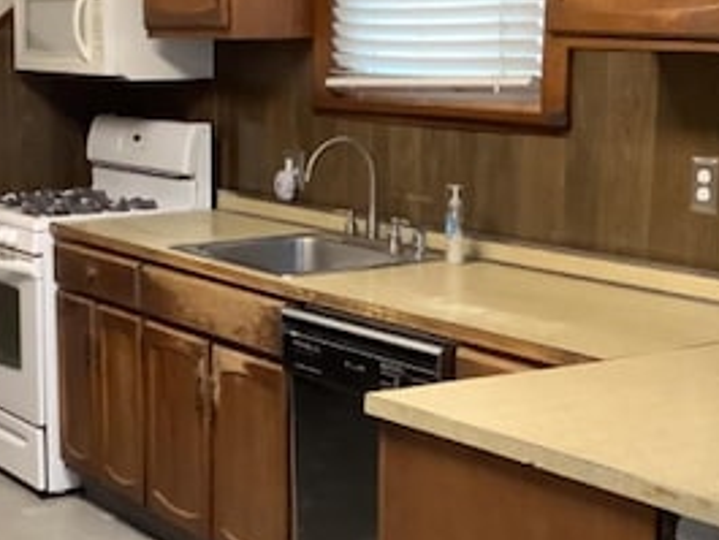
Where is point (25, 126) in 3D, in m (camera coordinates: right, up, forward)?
(-1.20, 0.52, 5.38)

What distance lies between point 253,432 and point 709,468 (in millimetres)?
1913

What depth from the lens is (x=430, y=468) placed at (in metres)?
2.28

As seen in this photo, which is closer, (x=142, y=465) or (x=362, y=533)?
(x=362, y=533)

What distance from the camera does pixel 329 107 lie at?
14.5 feet

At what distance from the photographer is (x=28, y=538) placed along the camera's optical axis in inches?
169

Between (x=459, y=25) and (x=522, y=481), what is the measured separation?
2.06 m

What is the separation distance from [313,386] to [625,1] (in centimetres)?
113

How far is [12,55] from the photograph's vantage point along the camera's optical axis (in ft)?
17.4

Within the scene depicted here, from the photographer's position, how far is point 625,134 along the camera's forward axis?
3.53m

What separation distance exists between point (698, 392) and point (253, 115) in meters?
2.61

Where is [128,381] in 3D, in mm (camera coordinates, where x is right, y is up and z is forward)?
(-650, -314, 4243)

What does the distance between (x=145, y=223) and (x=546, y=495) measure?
2.67 metres

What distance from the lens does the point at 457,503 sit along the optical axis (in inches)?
87.9

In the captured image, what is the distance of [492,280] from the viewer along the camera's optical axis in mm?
3580

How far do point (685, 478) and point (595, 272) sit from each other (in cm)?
172

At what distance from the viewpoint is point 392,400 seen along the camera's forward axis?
7.54 feet

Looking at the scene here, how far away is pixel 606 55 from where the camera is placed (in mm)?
3546

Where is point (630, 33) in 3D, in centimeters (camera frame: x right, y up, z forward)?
(51, 44, 294)
